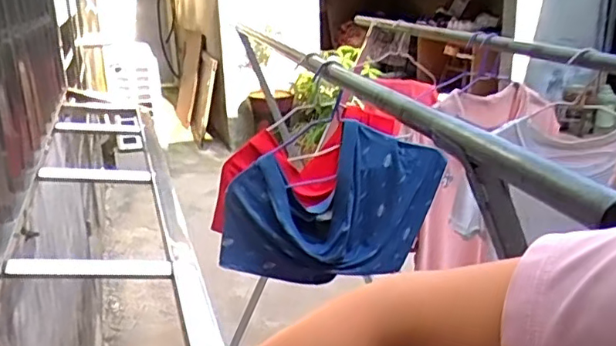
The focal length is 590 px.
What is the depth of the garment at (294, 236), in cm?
104.2
